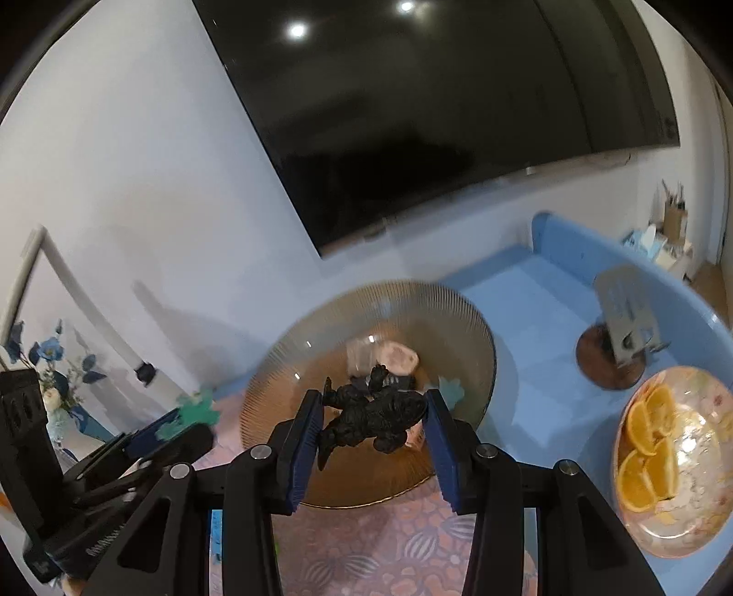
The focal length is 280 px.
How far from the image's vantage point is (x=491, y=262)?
446 mm

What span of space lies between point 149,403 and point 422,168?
0.67 metres

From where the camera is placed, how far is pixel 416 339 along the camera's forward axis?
33.4 cm

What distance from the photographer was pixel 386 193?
263 mm

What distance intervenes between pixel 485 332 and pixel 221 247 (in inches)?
13.89

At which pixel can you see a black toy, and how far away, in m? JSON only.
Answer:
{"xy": [371, 420], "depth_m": 0.117}

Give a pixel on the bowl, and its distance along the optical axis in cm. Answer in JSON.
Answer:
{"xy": [292, 353], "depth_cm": 35.0}

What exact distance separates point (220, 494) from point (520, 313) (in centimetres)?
37.7

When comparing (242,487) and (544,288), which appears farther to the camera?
(544,288)

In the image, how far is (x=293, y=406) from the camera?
330 mm

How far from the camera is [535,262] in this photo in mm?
402

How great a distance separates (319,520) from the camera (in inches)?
8.88

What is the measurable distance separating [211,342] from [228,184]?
0.859 ft

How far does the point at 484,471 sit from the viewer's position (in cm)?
6.8

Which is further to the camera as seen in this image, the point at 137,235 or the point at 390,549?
the point at 137,235

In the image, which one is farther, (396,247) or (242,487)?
(396,247)

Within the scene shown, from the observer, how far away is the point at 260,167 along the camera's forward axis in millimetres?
304

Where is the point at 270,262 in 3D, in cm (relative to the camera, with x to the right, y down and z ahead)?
(-14.3, -8.9, 38.2)

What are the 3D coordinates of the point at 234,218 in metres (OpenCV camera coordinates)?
(-0.184, -0.142, 0.333)
